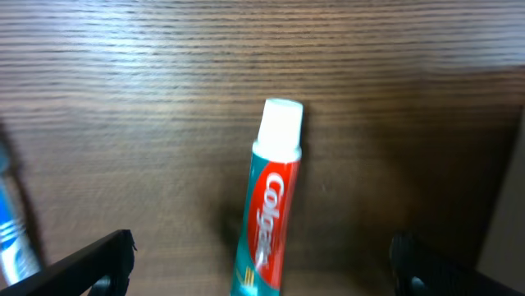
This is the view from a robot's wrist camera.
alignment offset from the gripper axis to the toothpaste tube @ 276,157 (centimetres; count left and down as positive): -0.6, -2.0
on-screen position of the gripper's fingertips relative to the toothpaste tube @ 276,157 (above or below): below
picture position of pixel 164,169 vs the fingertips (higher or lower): higher
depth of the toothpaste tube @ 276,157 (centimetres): 11.0
